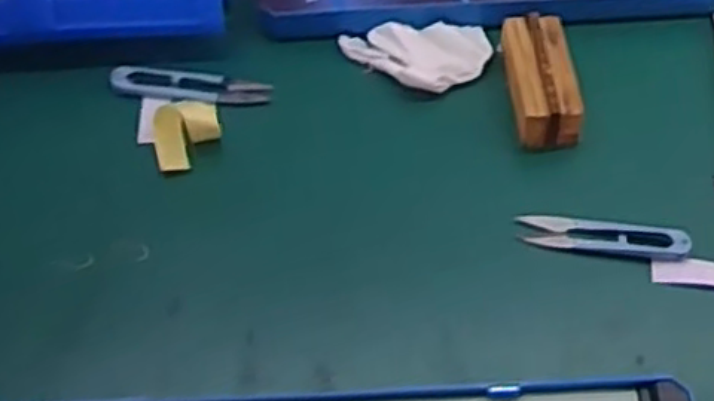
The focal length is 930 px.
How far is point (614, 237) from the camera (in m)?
0.56
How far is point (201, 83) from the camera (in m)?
0.60
